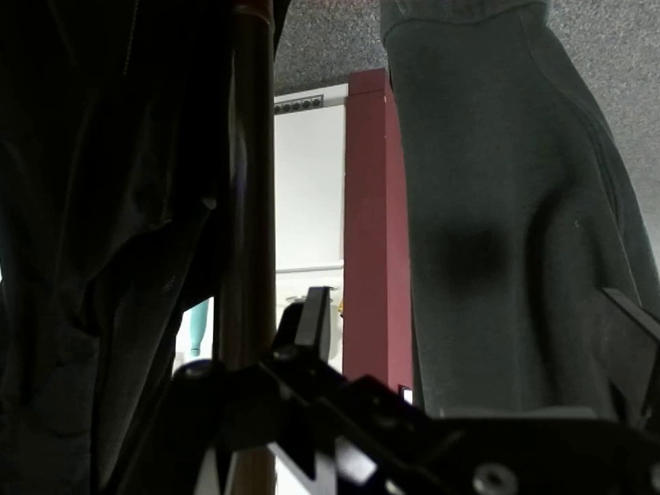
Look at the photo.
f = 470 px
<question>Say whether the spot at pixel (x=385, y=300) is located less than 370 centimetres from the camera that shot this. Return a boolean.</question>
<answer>true</answer>
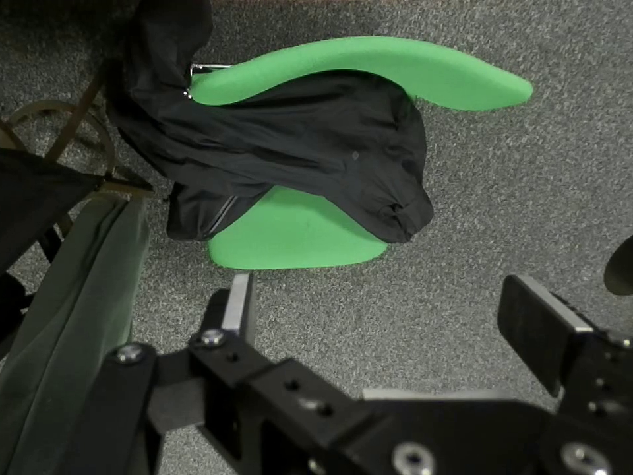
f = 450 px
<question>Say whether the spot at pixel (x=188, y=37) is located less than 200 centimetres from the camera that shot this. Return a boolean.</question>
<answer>true</answer>
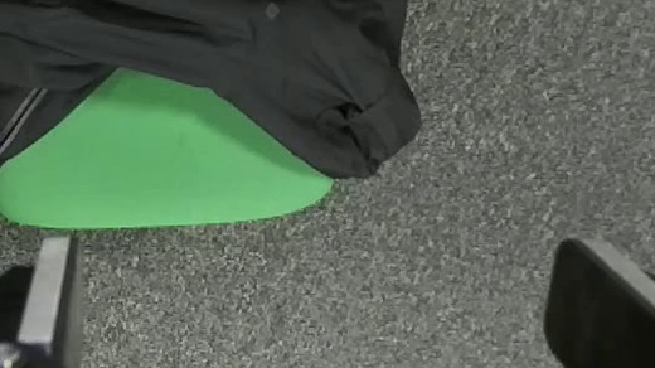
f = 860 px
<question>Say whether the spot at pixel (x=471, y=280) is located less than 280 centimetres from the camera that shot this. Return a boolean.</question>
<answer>true</answer>
